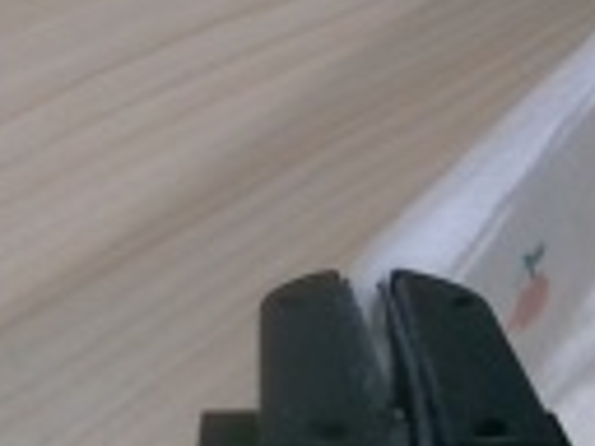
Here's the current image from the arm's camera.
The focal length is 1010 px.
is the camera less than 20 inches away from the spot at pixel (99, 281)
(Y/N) Y
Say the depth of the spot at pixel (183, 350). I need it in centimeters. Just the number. 21.8
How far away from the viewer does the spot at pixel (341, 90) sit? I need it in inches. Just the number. 11.7
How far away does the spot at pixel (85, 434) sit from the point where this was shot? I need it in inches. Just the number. 7.8
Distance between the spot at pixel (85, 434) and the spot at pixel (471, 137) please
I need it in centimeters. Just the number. 15.3
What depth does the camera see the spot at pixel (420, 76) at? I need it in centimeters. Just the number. 31.3
